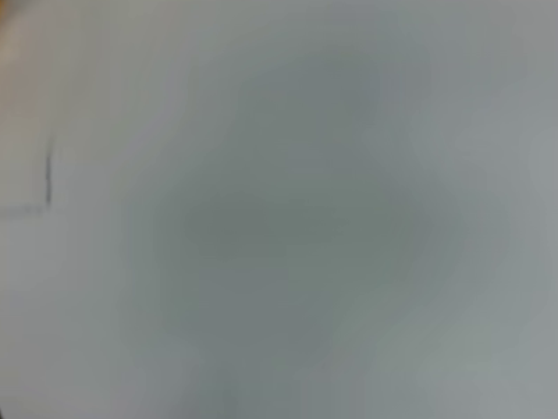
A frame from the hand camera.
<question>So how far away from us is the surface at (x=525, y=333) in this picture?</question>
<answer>16.0 inches</answer>
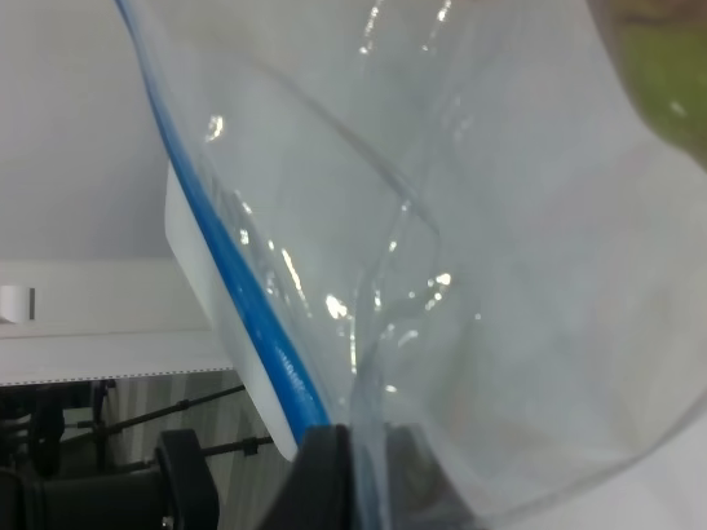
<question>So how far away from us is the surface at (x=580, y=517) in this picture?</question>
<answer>10.6 inches</answer>
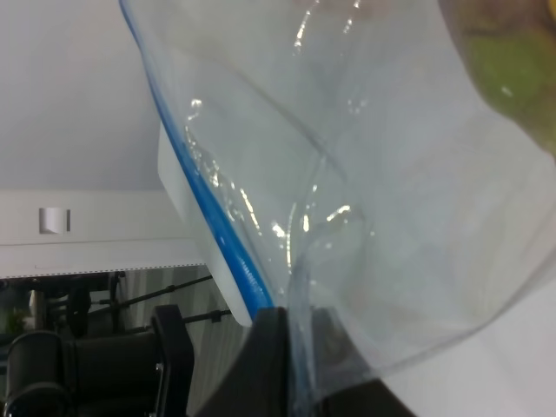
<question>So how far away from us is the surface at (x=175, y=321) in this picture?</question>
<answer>21.6 inches</answer>
